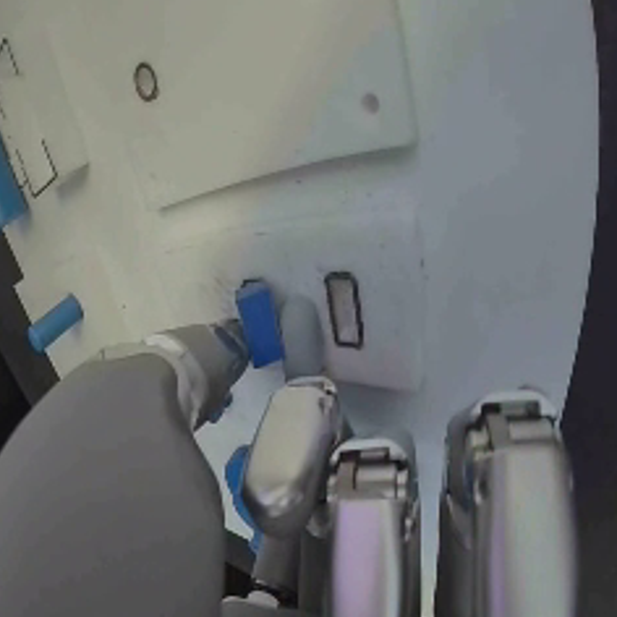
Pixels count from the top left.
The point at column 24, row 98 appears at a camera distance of 140 mm.
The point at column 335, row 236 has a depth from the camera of 118 mm.
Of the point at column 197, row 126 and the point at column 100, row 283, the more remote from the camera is the point at column 100, row 283.
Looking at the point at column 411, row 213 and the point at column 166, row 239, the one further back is the point at column 166, row 239.
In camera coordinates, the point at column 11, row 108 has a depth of 150 mm.
